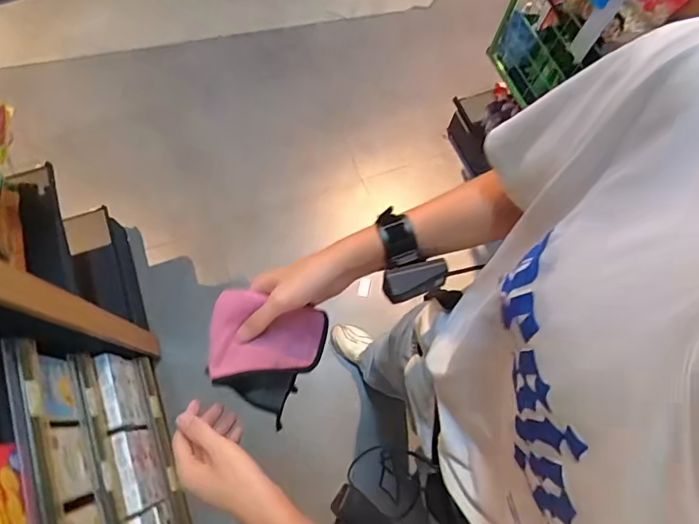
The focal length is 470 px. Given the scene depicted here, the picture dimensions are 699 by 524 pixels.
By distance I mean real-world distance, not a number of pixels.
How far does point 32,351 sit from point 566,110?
1067 millimetres

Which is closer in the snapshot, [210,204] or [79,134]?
[79,134]

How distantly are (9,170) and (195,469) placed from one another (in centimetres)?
107.9

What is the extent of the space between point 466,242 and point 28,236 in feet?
3.94

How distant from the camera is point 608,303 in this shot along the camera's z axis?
26.5 centimetres

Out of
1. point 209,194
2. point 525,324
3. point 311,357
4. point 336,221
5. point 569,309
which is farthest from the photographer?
point 336,221

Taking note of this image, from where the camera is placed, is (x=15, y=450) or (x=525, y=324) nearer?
(x=525, y=324)

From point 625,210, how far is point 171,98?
5.847 feet

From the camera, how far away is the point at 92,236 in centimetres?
144.1

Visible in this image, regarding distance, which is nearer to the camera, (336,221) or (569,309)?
(569,309)

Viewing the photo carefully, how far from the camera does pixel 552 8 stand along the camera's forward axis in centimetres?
114.3

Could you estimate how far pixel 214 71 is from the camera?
1816 mm

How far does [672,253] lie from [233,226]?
75.03 inches

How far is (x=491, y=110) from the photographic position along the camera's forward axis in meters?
1.59

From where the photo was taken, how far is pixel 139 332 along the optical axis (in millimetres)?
1382

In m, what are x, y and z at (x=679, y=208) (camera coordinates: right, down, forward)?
(0.158, -0.026, 0.235)

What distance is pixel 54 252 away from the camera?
4.167 feet

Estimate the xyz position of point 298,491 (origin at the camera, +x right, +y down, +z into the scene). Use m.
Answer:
(-0.191, 0.841, 1.705)

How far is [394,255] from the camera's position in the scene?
1.661ft

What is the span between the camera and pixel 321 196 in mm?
2060

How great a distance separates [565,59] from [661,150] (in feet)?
3.75

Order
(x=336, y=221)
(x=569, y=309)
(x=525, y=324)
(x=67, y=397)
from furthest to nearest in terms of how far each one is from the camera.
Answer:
(x=336, y=221)
(x=67, y=397)
(x=525, y=324)
(x=569, y=309)

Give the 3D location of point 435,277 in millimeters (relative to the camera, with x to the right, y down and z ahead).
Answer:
(90, 16, 504)
